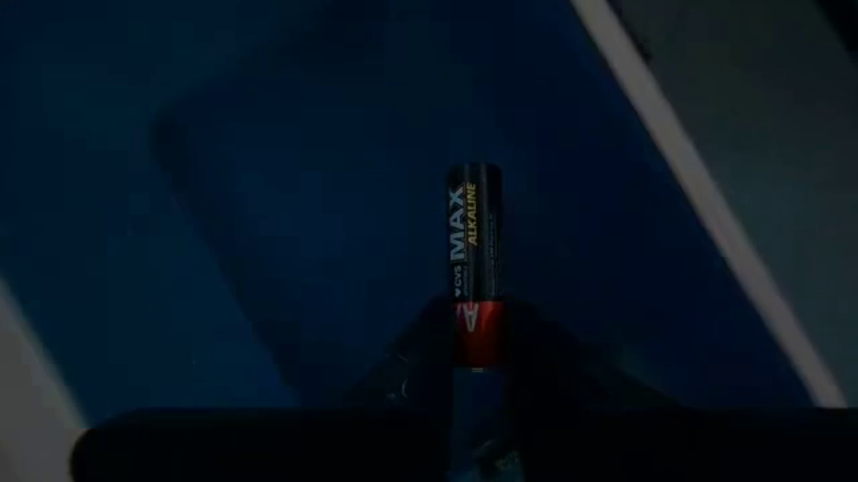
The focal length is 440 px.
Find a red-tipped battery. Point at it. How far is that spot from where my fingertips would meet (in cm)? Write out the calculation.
Where the fingertips would meet: at (475, 317), depth: about 10.9 cm
Red-tipped battery: at (472, 178), depth: about 10.1 cm
Ahead = object depth - fingertip depth = 10.1 - 10.9 = -0.8 cm
Right of the fingertips: about -0.2 cm
Down from the fingertips: about -3.3 cm
Total distance = sqrt(ahead^2 + right^2 + down^2) = sqrt((-0.8)^2 + (-0.2)^2 + (-3.3)^2) = 3.4 cm
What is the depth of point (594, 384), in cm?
6.3
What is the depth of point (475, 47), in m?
0.15
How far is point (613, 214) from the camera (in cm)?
14.9
